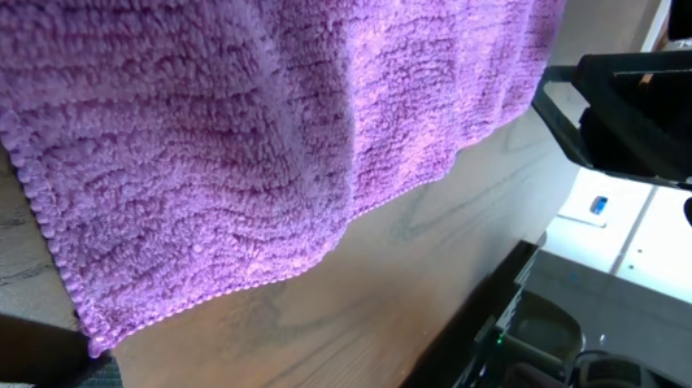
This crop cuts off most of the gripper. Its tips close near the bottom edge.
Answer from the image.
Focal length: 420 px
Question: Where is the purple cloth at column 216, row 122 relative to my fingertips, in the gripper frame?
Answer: Left: 1.6 cm, then up: 5.5 cm, then forward: 1.2 cm.

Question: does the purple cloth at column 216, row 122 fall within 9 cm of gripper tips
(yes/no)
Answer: Yes.

